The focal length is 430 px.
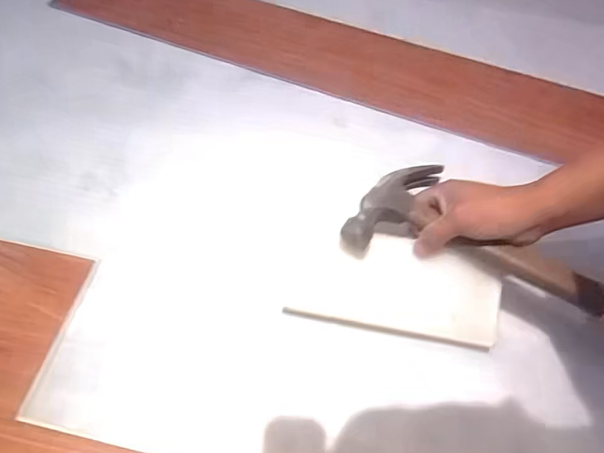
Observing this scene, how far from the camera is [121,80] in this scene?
66.8 cm

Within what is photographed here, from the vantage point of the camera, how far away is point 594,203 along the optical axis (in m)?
0.41

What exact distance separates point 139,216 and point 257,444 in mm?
308

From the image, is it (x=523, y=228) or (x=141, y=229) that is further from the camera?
(x=141, y=229)

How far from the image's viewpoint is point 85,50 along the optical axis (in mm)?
684

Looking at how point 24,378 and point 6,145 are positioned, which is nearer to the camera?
point 24,378

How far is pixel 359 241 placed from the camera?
0.46 metres

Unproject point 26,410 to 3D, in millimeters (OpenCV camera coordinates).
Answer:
(-276, 184, 428)

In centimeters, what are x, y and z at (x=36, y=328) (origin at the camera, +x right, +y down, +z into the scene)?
(-29.3, 11.3, 47.2)

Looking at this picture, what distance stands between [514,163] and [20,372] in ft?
2.22

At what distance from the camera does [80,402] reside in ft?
1.43

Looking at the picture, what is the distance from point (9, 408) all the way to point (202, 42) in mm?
597

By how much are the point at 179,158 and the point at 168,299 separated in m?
0.21

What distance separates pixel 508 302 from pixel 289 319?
26.0cm

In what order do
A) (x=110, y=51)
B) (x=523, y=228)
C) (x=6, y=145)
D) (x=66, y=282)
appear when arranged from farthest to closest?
(x=110, y=51), (x=6, y=145), (x=66, y=282), (x=523, y=228)

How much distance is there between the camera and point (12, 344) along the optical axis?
18.12 inches

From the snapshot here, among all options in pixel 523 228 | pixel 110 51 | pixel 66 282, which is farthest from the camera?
pixel 110 51

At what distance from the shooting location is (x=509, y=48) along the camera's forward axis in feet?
2.86

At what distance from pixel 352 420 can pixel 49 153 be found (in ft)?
1.73

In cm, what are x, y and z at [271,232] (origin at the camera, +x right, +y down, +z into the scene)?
(-4.0, 0.8, 56.5)

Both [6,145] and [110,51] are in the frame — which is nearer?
[6,145]

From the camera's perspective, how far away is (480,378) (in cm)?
46.5

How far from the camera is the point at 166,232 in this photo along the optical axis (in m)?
0.54
